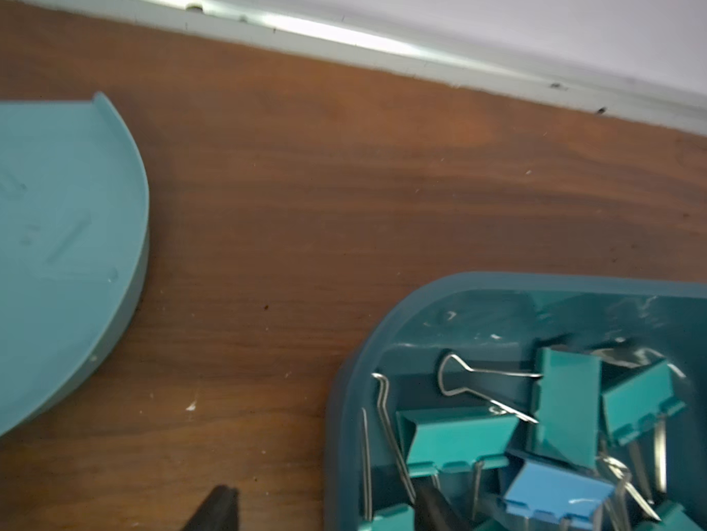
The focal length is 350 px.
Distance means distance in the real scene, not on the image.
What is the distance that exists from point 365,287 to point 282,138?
0.09 meters

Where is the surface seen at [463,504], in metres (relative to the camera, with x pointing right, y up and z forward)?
(0.052, -0.108, 0.166)

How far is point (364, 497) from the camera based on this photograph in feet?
0.49

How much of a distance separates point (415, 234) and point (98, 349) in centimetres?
15.5

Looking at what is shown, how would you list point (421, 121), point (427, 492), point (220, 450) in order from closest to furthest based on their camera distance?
point (427, 492), point (220, 450), point (421, 121)

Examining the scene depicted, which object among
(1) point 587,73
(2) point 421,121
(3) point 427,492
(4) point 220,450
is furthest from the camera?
(1) point 587,73

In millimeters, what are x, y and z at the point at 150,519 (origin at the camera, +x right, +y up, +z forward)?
(-80, -93, 122)

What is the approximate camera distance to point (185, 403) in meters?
0.14

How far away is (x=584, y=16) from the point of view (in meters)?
0.23

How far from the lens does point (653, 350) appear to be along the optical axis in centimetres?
21.2

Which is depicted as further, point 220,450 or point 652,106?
point 652,106

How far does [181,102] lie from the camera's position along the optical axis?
0.17 metres

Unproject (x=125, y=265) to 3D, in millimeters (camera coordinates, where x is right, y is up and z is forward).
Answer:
(-90, 0, 128)

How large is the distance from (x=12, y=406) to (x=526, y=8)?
302 millimetres

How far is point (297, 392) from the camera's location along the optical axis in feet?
0.50

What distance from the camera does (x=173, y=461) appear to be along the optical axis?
12.9cm

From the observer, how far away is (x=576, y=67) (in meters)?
0.25

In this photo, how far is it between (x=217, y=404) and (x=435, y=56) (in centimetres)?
22.0

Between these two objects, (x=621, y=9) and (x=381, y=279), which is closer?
(x=381, y=279)

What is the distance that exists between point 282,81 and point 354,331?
13.1 cm

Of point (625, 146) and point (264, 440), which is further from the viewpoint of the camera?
point (625, 146)

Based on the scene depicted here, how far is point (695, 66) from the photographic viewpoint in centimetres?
26.4

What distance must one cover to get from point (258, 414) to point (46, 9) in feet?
0.66
